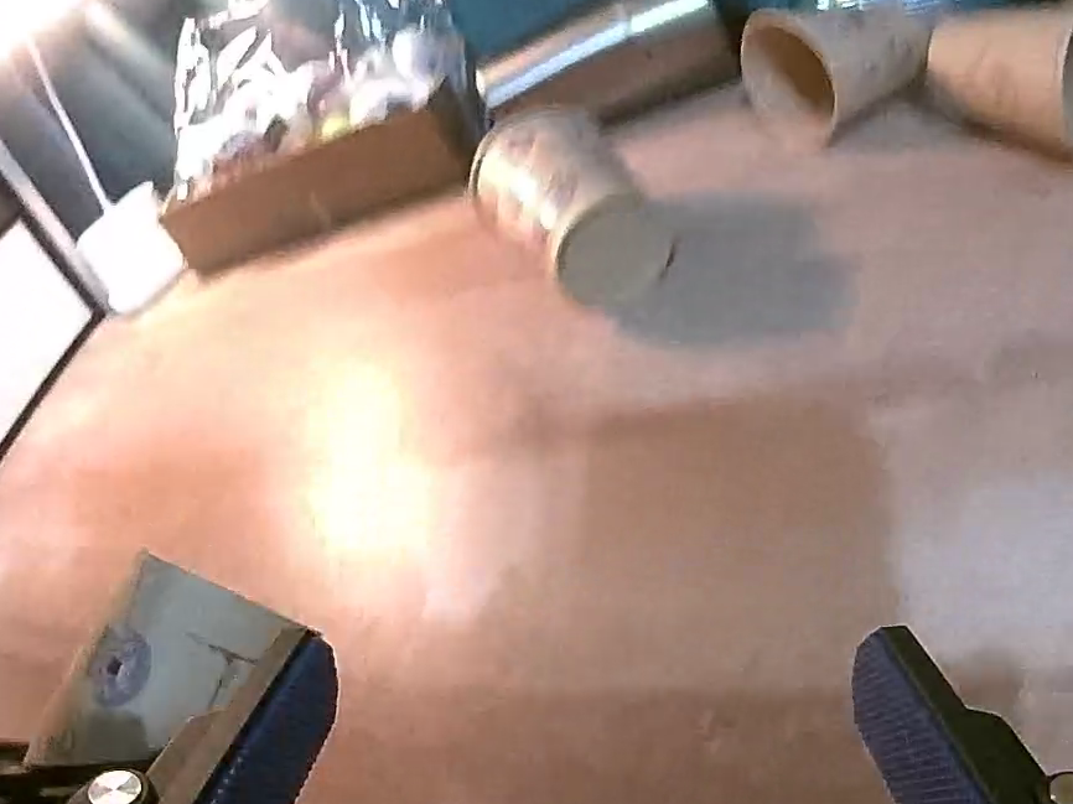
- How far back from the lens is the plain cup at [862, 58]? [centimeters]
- 32.3 centimeters
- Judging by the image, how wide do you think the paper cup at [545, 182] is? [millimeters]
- 53 millimeters
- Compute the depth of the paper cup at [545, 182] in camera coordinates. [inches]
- 11.9 inches
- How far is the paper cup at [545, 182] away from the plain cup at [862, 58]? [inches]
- 6.7 inches
